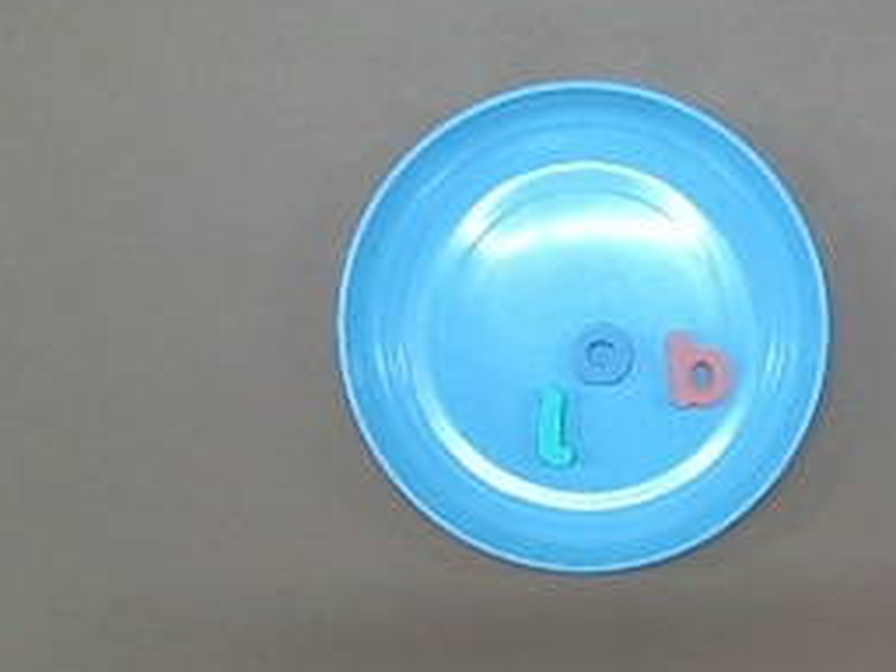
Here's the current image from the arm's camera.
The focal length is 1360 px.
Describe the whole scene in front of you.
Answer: A round, shiny blue plate sits on a plain greyish-brown surface. On it are three small pieces shaped like letters: a blue ring like an o, a reddish-pink b and a turquoise l. Light reflects brightly off the plate, and the surface around it is empty.
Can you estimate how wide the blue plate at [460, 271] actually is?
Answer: 20.0 centimetres
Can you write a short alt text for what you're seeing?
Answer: Three colourful letter-shaped pieces rest on a round blue plate against a plain greyish-brown surface.
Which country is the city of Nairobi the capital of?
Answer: Nairobi is the capital of Kenya.
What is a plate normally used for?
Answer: Holding or serving food
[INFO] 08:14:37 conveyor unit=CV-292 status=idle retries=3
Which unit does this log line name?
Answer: CV-292
